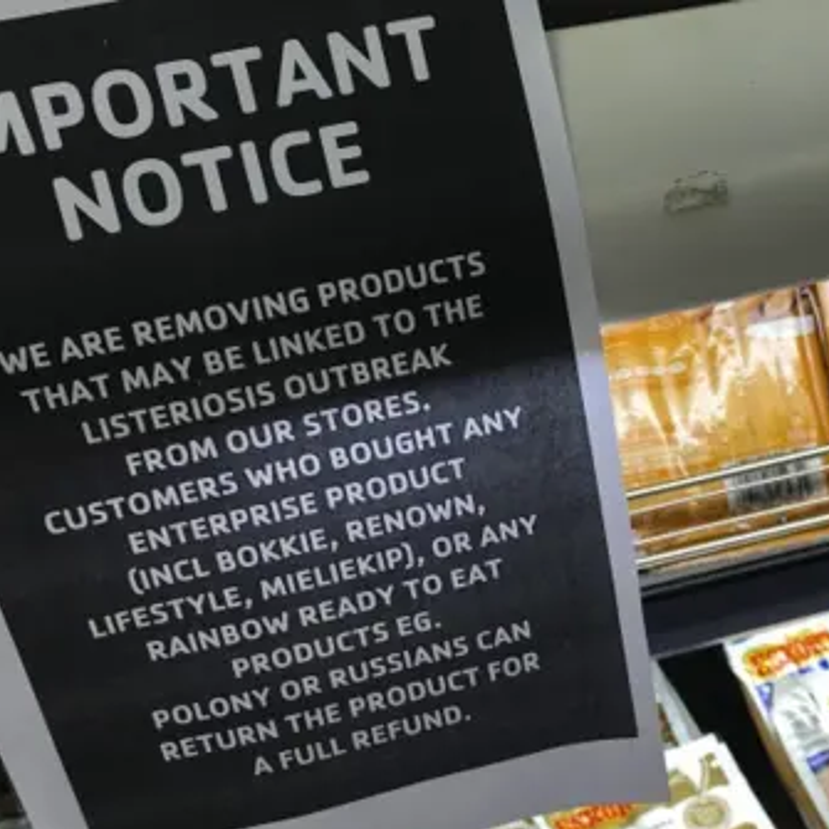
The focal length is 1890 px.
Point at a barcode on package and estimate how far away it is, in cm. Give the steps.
Position in the image: (775, 486)
Opposite edges: (728, 498), (822, 476)
Apparent size = √((822 − 728)² + (498 − 476)²) = 97 px
Actual size ≈ 5.1 cm
Depth = focal length × actual size ÷ apparent size = 1890 × 5.1 ÷ 97 = 99.4 cm
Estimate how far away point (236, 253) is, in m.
0.586
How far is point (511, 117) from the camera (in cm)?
58.9
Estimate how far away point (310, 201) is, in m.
0.585
